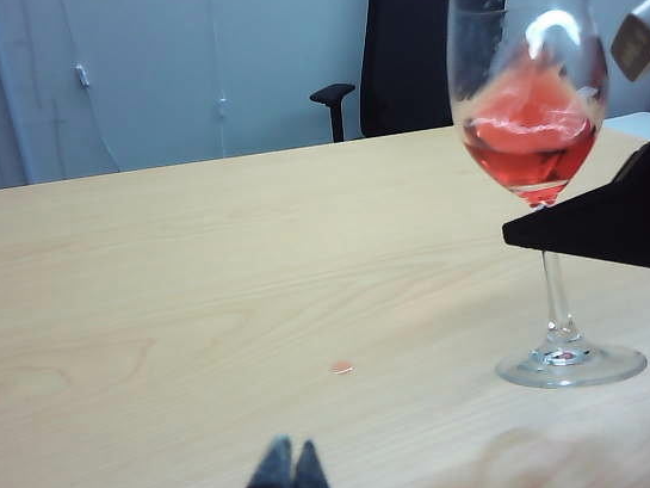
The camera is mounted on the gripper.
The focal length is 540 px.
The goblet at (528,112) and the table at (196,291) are 297 millimeters apart.
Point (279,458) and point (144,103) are 1653 millimeters apart.
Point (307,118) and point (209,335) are 1683 millimeters apart.
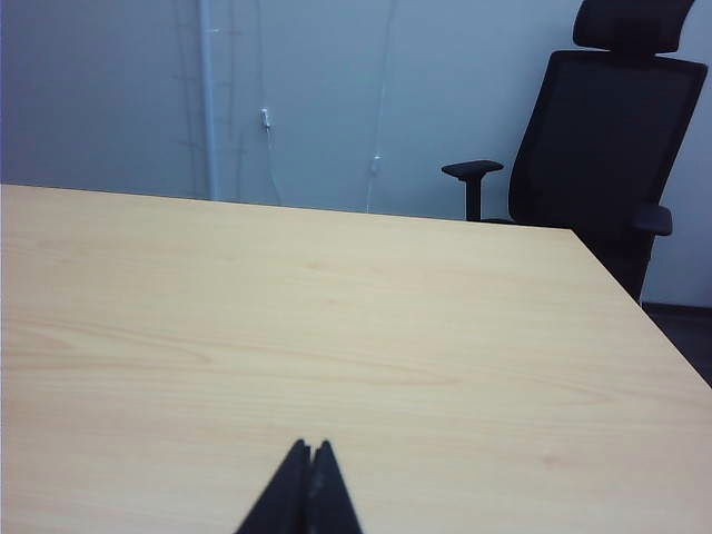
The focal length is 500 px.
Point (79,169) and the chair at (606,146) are 1811 millimeters apart.
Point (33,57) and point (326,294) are 1819 millimeters apart.
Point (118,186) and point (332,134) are 845 millimeters apart.
